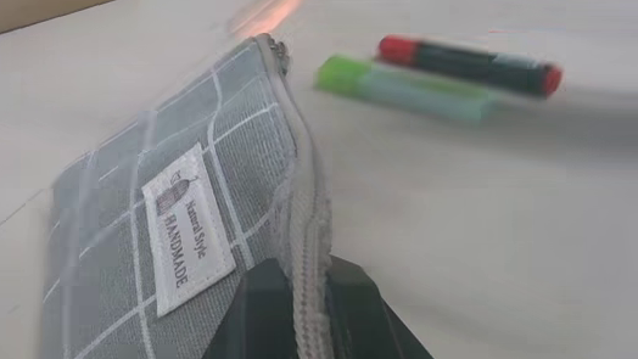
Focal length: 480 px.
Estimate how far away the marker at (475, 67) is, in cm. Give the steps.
Actual span ≈ 12.5 cm
Opposite edges: (378, 49), (560, 83)
Span in the image = √((560 − 378)² + (83 − 49)²) = 185 px
Distance = focal length × actual span / span in the image = 480 × 12.5 / 185 = 32.4 cm
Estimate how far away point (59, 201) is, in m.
0.24
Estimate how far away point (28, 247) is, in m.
0.23
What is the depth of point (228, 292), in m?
0.11
